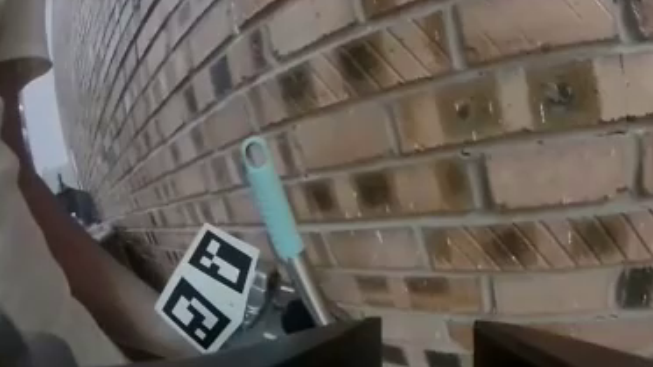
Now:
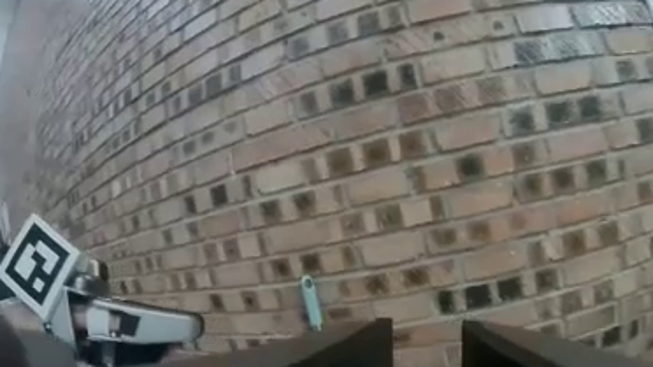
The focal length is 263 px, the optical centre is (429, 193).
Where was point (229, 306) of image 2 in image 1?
hidden
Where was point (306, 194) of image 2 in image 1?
[364, 42]
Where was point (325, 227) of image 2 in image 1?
[407, 121]
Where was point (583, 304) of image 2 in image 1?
out of view
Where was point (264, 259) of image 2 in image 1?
[293, 179]
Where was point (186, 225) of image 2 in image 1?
[190, 133]
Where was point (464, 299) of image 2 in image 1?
out of view
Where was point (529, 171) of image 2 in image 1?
out of view
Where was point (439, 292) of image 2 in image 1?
[635, 270]
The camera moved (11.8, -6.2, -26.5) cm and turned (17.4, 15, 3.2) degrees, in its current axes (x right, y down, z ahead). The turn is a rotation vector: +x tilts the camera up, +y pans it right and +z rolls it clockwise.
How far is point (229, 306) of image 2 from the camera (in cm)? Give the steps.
In image 1: hidden, so can't triangulate
Depth by eye: about 51.1 cm
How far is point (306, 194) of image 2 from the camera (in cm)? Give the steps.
In image 1: (364, 42)
Lens distortion: too large to triangulate
Depth by eye: about 47.7 cm
